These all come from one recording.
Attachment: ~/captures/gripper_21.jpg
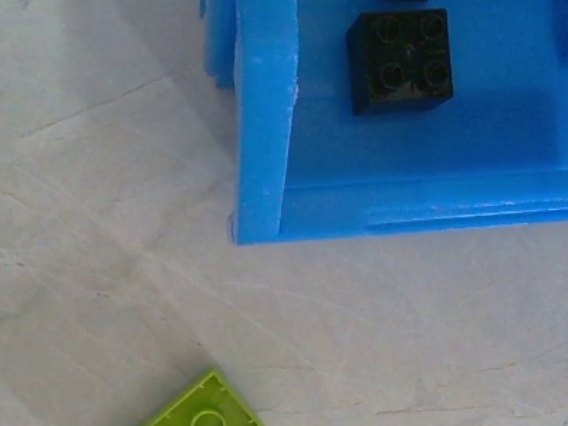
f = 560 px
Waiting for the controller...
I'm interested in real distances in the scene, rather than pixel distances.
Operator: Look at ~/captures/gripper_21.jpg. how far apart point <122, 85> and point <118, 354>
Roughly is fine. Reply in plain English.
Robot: Approximately 101 millimeters.
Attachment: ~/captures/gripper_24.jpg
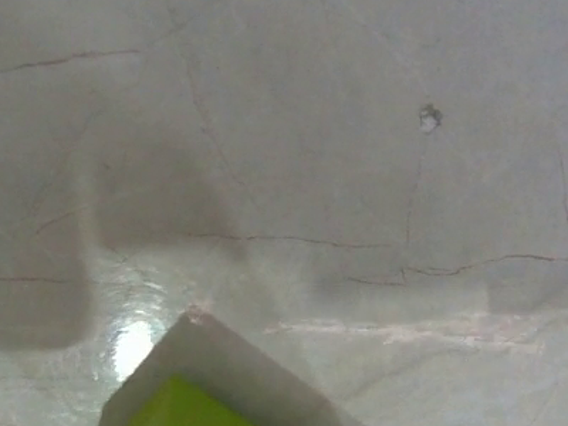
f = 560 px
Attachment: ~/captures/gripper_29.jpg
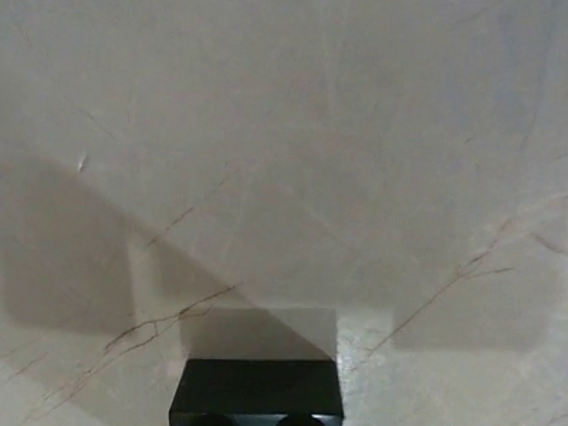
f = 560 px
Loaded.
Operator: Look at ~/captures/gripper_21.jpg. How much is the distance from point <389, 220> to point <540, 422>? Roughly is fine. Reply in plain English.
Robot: That's roughly 128 millimeters.
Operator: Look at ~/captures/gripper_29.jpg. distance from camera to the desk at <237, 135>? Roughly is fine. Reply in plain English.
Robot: Its depth is about 102 millimeters.
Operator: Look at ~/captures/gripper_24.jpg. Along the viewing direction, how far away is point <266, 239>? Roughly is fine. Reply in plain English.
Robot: I'd estimate 109 millimeters.
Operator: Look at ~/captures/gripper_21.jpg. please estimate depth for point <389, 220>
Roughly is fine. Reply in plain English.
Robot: Close to 172 millimeters.
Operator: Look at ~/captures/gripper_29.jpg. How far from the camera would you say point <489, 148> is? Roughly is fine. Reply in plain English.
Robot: 103 millimeters from the camera.
